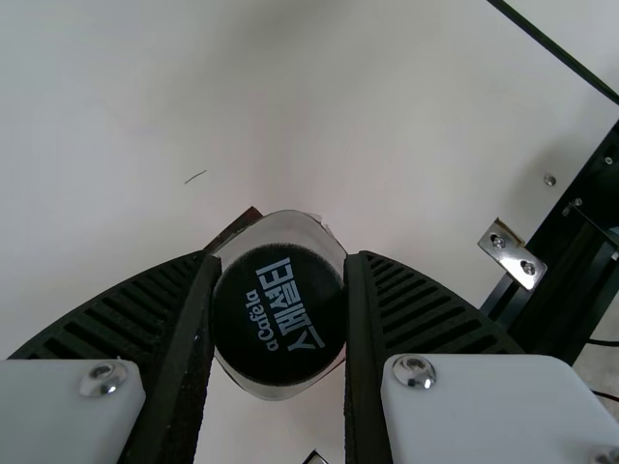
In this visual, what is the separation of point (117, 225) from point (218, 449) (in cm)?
20.3

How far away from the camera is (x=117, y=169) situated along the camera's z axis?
0.339 metres

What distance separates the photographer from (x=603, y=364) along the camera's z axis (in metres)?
0.367

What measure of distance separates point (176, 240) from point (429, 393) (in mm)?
302

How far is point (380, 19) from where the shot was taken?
1.383 feet

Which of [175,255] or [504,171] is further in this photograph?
[504,171]

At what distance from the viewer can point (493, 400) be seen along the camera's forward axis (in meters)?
0.062

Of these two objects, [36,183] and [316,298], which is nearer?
[316,298]

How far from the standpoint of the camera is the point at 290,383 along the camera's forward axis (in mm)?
110

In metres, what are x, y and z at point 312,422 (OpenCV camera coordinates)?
(0.003, 0.163, 0.310)

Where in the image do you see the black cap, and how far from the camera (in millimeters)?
(279, 313), 109 millimeters

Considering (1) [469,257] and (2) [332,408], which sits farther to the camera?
(1) [469,257]

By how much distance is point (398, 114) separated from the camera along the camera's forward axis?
39.5cm

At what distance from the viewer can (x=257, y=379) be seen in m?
0.109

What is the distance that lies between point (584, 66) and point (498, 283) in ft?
0.975

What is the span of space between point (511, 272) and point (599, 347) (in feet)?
0.379

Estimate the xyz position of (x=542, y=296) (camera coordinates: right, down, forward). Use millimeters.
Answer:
(229, 69, 369)

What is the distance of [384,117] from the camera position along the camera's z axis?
0.392 meters
